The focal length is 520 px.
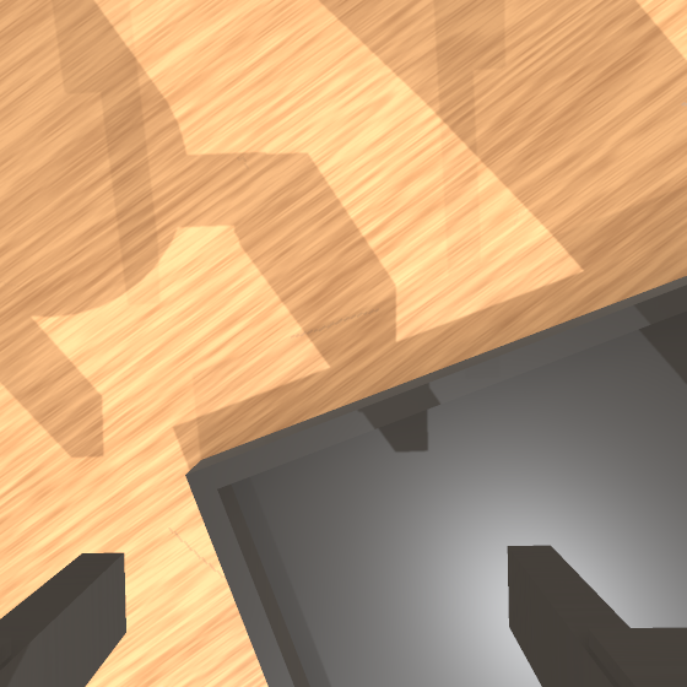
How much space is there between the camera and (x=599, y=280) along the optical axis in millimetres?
183

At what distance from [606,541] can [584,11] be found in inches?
7.24

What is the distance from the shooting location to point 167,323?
0.181m

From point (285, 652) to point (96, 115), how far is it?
0.191 meters

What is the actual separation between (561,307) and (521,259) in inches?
0.86

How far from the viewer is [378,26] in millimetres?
179

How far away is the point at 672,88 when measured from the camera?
18.1 cm

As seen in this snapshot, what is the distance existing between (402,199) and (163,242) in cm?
8.4

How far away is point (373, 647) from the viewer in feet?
0.599

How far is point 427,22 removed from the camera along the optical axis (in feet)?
0.588

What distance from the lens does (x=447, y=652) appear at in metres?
0.183

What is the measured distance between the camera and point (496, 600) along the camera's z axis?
0.599 ft

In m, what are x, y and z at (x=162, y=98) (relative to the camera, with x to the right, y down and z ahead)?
(-0.062, -0.084, 0.179)

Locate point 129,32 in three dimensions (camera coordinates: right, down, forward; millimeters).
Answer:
(-73, -106, 178)
